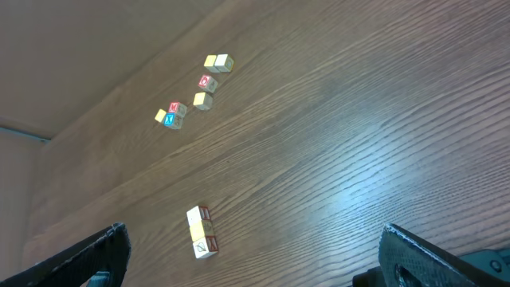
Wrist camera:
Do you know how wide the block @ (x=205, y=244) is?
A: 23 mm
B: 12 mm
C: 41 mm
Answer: C: 41 mm
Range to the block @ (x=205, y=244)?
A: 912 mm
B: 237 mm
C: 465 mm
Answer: C: 465 mm
